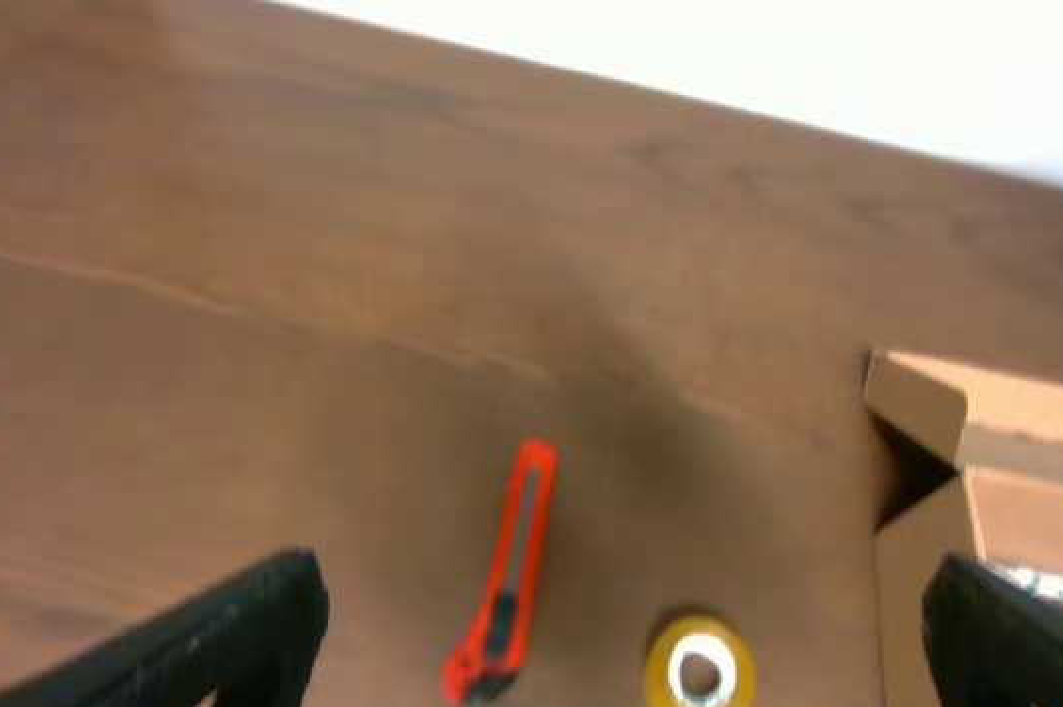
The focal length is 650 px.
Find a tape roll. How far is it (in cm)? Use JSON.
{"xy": [696, 636], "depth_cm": 33.8}
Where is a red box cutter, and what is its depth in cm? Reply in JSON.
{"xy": [479, 674], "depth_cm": 32.7}
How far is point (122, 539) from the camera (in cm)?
34.5
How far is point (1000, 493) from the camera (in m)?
0.33
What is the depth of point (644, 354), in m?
0.45
